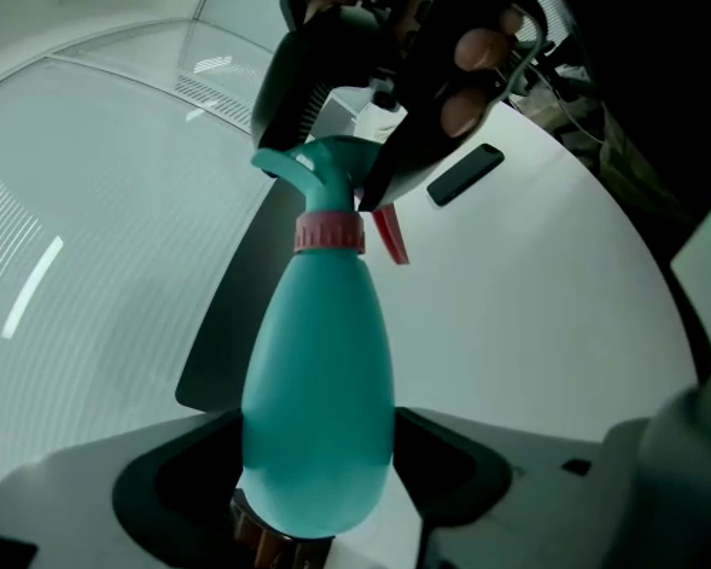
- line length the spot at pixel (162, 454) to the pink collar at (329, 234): 7.8 cm
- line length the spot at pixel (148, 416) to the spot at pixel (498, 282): 60.1 cm
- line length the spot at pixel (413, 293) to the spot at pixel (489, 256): 12.7 cm
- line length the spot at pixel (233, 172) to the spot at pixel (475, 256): 66.3 cm
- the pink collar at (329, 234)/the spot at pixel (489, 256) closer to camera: The pink collar at (329, 234)
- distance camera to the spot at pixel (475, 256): 29.3 cm
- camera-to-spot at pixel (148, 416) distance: 23.6 cm
